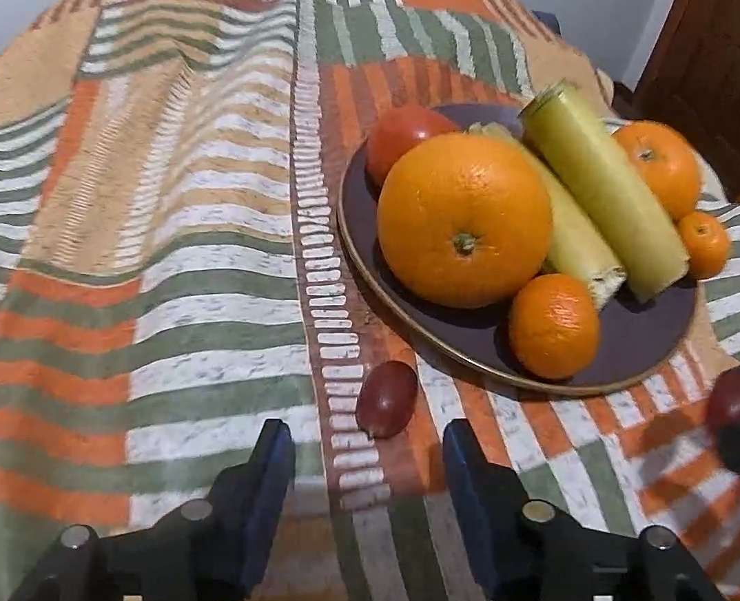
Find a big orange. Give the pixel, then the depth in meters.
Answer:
[464, 220], 0.134 meters

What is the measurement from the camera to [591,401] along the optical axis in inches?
5.85

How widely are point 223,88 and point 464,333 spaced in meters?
0.219

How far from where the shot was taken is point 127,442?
13.3 cm

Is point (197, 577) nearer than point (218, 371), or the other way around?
point (197, 577)

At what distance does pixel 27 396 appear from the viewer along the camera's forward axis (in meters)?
0.122

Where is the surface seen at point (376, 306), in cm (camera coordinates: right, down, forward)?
(0.3, 0.2, 17.7)

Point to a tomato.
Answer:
(409, 141)

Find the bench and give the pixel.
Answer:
[22, 51]

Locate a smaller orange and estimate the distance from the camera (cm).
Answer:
[661, 169], 17.1 cm

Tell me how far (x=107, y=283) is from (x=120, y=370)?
51mm

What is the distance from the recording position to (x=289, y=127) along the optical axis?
0.236 metres

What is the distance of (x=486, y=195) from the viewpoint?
0.132 metres

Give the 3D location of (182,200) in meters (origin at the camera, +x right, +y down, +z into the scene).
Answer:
(-0.089, -0.048, 0.184)

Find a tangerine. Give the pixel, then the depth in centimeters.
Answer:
(554,327), 13.2 centimeters

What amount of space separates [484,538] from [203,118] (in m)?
0.256

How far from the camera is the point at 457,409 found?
15.2cm

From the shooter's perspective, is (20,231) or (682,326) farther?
(20,231)

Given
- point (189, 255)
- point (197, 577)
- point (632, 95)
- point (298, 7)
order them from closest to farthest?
point (197, 577)
point (189, 255)
point (298, 7)
point (632, 95)

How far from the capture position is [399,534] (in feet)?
0.393

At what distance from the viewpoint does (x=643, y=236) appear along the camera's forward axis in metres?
0.159

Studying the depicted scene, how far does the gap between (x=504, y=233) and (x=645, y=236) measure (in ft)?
0.267
